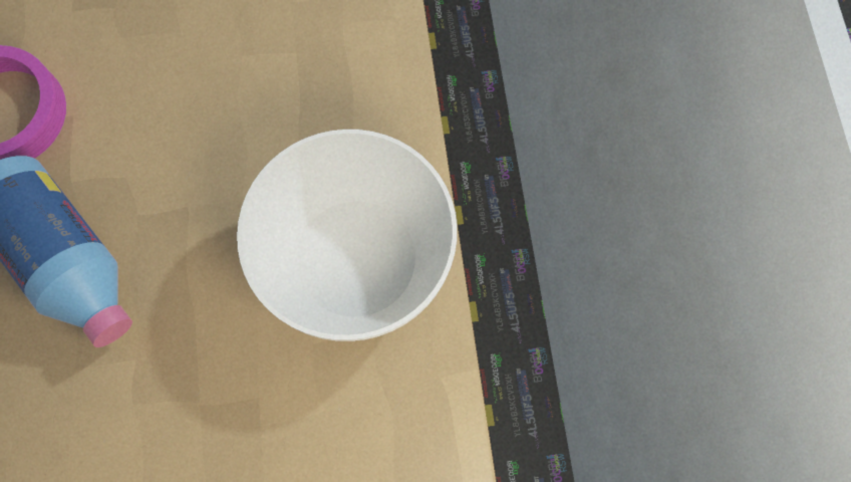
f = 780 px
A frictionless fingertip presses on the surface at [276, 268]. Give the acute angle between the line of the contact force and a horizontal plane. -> 26 deg
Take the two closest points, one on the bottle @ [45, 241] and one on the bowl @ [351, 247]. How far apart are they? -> 97 mm
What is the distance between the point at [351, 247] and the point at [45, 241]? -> 212 mm
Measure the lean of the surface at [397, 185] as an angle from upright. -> 25 deg
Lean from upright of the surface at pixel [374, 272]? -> 90 deg
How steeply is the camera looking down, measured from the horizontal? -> 74 deg
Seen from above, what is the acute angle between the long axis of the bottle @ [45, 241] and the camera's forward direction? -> 42 deg
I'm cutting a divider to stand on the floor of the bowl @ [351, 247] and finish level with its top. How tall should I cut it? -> 71 mm
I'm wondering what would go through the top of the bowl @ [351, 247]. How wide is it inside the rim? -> 141 mm
